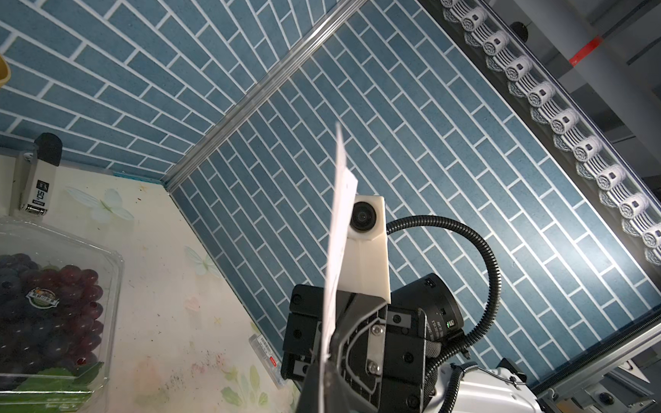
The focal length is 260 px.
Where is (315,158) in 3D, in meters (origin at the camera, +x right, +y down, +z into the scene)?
(-0.044, -0.123, 0.737)

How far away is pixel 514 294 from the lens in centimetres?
65.8

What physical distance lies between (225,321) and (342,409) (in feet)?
1.963

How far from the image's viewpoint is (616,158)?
25.21 inches

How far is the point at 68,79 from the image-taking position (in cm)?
41.6

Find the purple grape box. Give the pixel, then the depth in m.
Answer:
[34,305], 0.236 m

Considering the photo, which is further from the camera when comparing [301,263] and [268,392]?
[301,263]

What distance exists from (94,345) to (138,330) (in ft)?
0.485

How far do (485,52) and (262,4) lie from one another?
1.834ft

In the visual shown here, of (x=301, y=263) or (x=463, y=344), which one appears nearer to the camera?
(x=463, y=344)

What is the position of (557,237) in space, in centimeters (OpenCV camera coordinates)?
(56.3, 7.3, 65.6)

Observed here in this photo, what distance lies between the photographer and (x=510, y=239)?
66.7 cm

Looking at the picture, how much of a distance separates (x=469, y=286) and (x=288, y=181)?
0.556 meters

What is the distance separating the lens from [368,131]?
0.727 metres

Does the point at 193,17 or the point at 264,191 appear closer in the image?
the point at 193,17

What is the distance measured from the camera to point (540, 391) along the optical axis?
0.622 meters

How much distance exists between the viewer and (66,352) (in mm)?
238

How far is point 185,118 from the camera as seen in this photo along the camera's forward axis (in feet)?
2.117
